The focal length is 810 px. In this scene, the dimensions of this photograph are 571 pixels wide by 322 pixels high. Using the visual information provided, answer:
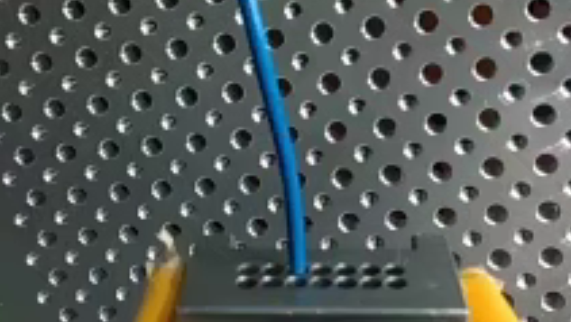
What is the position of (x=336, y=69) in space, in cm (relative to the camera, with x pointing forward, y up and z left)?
(31.9, 3.6, -2.0)

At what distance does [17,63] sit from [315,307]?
0.886 feet

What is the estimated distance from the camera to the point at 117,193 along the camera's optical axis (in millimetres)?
363

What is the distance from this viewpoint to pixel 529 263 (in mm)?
330

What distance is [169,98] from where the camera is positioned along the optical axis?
1.112ft

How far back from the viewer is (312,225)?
13.62 inches

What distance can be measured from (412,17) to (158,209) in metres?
0.138

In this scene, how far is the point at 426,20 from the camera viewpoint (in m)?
0.308

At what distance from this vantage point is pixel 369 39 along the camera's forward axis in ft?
1.025

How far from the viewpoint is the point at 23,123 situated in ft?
1.173

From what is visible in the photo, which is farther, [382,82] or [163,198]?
[163,198]

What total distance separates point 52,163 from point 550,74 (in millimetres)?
212

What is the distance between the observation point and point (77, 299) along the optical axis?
0.385 metres

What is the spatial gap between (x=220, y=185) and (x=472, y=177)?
0.346 feet

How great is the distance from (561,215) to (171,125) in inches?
6.44

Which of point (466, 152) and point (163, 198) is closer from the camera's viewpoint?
point (466, 152)

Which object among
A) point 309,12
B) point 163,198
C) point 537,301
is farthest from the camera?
point 163,198

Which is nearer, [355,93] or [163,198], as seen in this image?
[355,93]

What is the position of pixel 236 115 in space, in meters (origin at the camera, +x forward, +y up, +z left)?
(0.335, 0.019, 0.020)

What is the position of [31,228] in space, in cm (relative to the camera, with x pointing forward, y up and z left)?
(37.6, -3.1, 11.6)

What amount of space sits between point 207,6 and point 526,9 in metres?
0.121

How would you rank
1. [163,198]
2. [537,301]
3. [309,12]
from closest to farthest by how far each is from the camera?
[309,12] < [537,301] < [163,198]

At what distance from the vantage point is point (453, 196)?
12.86 inches
